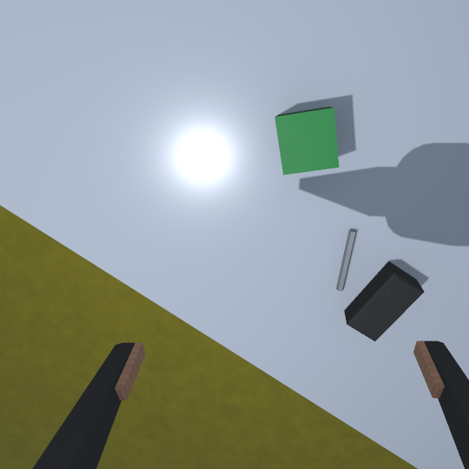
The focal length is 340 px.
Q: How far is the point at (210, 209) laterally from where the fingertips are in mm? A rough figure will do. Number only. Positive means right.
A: -50
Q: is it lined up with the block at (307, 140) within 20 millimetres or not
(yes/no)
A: no
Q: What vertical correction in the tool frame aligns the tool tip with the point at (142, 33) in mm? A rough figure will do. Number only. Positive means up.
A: +84
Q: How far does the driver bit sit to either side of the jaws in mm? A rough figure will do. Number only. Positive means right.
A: +49
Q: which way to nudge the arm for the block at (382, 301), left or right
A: right
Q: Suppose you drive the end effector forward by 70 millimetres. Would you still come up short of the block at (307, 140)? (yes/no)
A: yes
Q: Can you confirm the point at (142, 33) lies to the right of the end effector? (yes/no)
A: no
